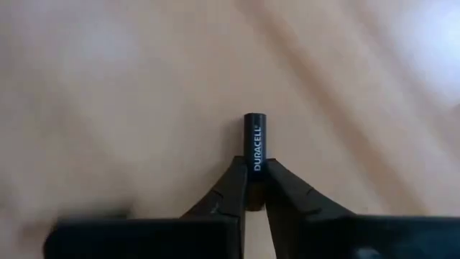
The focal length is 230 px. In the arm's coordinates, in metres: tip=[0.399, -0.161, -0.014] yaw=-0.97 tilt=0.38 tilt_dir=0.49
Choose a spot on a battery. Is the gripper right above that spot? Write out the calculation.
Battery: pixel (256, 147)
Going straight down, the gripper lands at: (256, 170)
Offset right in the picture ~ -0.003 m
Offset up in the picture ~ 0.012 m
Picture right, in the arm's axes = (cos(yaw), sin(yaw)) = (cos(-0.97), sin(-0.97)) = (0.565, -0.825)
Picture up, in the arm's axes = (-sin(yaw), cos(yaw)) = (0.825, 0.565)
Move = offset right * picture right + offset up * picture up = -0.003 * (0.565, -0.825) + 0.012 * (0.825, 0.565) = (0.008, 0.009) m
New position = tip + move = (0.399, -0.161) + (0.008, 0.009) = (0.407, -0.152) m
Length of the move = sqrt(0.008**2 + 0.009**2) = 0.012 m
Lined up (within 0.02 m)? 0.012 < 0.02, so yes
